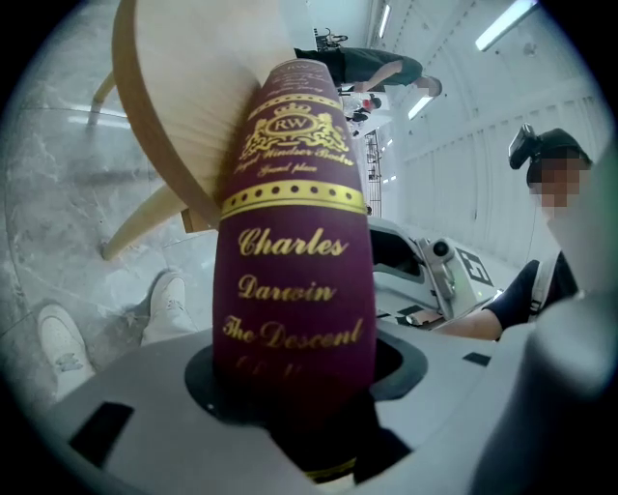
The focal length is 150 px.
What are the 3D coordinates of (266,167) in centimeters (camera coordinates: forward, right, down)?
(6.3, -1.9, -3.8)

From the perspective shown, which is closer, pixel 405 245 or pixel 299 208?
pixel 299 208

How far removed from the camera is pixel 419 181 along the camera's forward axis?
10.145 feet

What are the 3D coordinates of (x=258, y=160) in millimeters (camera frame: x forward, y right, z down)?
(64, -25, -44)

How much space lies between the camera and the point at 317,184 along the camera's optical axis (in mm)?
61

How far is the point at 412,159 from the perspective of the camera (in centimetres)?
309.7

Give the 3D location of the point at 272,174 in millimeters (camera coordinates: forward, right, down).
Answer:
(61, -16, -33)

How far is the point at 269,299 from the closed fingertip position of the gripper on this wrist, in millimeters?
69

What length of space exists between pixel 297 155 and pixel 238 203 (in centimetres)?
3.6

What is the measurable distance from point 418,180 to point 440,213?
1.229m

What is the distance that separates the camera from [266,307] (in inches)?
2.10

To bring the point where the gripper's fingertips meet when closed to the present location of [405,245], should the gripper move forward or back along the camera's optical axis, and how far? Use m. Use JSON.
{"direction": "forward", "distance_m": 0.034}

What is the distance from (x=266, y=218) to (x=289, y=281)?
0.027 m

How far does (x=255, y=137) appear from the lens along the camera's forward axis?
2.69 inches

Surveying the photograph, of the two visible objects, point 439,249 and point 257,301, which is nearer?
point 257,301

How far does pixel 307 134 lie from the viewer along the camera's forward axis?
0.066m

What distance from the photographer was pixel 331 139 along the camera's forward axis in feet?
0.228

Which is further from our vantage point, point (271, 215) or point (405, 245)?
point (405, 245)

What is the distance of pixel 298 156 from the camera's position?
62mm

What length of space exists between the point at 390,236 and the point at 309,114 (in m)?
0.130

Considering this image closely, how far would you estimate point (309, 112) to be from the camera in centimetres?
6.9

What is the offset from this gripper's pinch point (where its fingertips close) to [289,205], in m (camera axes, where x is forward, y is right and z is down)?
(-0.051, -0.016, -0.071)

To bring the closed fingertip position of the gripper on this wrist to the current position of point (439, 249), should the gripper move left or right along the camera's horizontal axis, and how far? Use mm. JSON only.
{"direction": "right", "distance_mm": 141}

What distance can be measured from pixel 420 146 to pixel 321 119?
14.492 ft

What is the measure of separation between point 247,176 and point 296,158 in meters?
0.025
